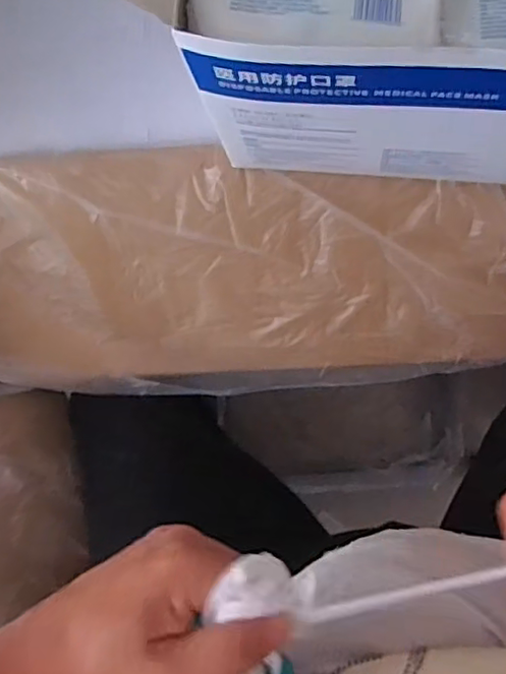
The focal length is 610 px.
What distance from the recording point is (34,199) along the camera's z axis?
1.570 feet

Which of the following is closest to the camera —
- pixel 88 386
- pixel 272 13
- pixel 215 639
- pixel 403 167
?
pixel 215 639

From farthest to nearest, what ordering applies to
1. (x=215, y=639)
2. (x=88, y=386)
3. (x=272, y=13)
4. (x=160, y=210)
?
(x=88, y=386) → (x=160, y=210) → (x=272, y=13) → (x=215, y=639)

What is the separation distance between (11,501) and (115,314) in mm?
168

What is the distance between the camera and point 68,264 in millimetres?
503

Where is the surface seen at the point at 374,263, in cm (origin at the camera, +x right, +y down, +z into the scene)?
(10.0, -6.2, 49.3)

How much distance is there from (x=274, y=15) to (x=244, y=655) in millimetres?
290

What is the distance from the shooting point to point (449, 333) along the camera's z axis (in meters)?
0.519

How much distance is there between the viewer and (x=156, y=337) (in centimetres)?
54.3

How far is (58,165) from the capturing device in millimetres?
468

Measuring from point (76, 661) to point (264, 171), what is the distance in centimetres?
33.4

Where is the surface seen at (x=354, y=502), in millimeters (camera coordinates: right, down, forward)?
(141, 223, 855)

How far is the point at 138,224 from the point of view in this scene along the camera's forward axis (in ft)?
1.614

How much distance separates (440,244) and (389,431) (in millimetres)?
485

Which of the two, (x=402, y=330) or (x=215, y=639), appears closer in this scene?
(x=215, y=639)

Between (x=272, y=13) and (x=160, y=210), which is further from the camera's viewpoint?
(x=160, y=210)

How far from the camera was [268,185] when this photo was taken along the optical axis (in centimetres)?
46.5

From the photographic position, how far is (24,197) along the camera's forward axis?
1.579ft

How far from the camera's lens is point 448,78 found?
295 mm

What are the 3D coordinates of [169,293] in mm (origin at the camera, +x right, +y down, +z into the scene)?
(-70, -39, 524)

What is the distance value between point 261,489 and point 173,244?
8.79 inches

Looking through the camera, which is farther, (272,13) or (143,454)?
(143,454)

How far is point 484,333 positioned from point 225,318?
0.739 ft
